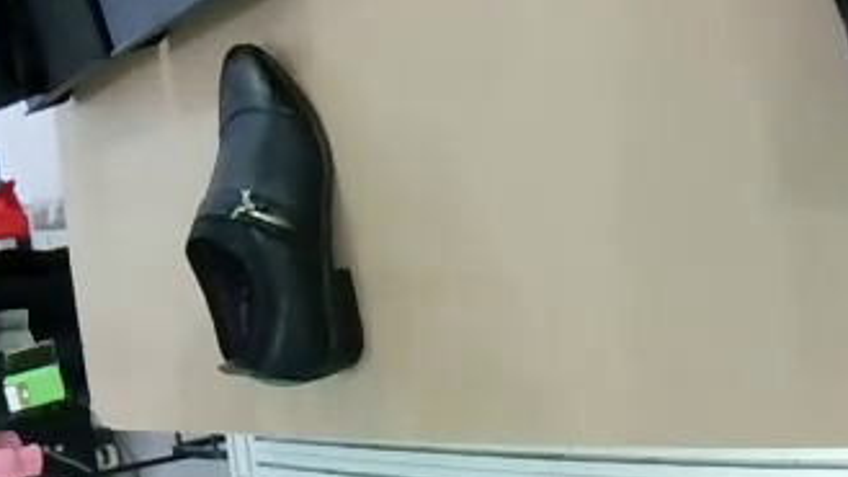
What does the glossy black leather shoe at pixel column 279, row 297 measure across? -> Roughly 10.0 cm.
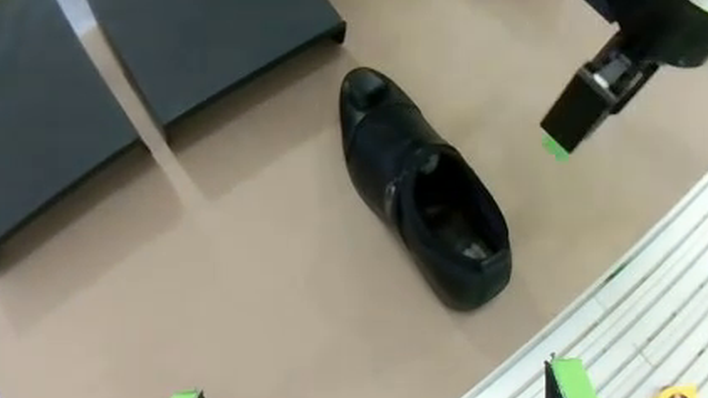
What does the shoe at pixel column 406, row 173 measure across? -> Roughly 9.4 cm.
